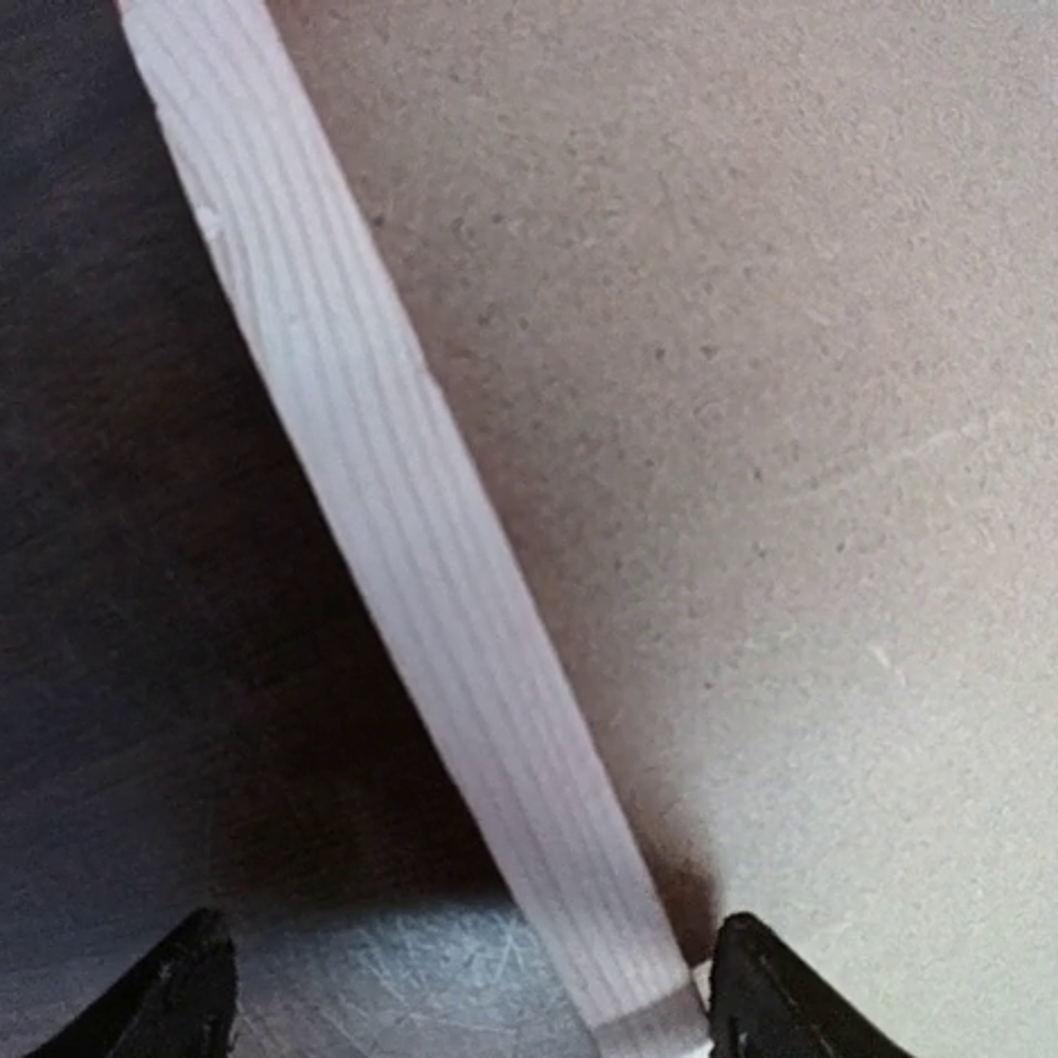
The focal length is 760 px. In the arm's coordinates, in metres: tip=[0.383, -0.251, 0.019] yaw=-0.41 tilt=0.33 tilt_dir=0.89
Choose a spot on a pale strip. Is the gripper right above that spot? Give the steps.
Pale strip: at (373, 434)
Spot straight below the gripper: (474, 925)
Offset right in the image ≈ -0.013 m
Offset up in the image ≈ 0.068 m
Image right, in the arm's axes = (cos(yaw), sin(yaw)) = (cos(-0.41), sin(-0.41)) = (0.917, -0.399)
Image up, in the arm's axes = (-sin(yaw), cos(yaw)) = (0.399, 0.917)
Move = offset right × image right + offset up × image up = -0.013 × (0.917, -0.399) + 0.068 × (0.399, 0.917) = (0.015, 0.068) m
Goal = tip + move = (0.383, -0.251) + (0.015, 0.068) = (0.398, -0.183) m
Length of the move = √(0.015² + 0.068²) = 0.070 m
Lined up (within 0.02 m)? 0.070 ≥ 0.02, so no
